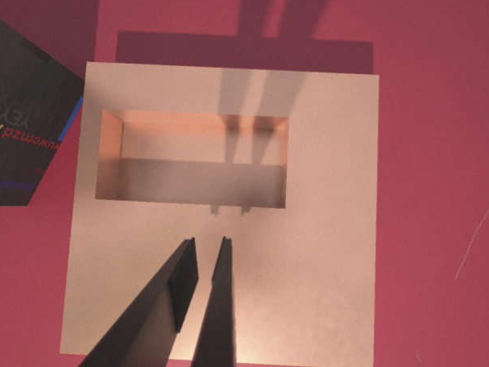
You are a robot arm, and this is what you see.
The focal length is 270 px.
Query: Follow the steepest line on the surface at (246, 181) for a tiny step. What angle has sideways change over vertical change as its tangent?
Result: 90°
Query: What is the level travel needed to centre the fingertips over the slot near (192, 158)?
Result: 40 mm
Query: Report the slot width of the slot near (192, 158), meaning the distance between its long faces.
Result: 39 mm
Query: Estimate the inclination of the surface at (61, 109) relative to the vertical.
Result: 0°
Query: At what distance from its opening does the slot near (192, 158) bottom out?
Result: 18 mm
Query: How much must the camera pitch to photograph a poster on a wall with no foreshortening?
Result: 85°
